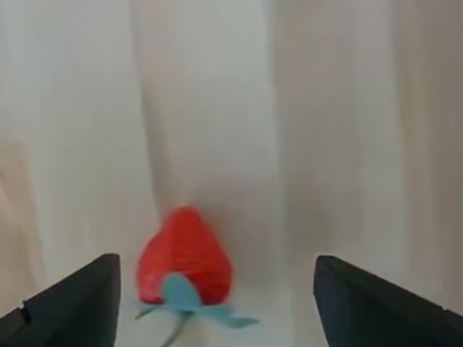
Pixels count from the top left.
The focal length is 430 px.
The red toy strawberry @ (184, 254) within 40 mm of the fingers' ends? Yes
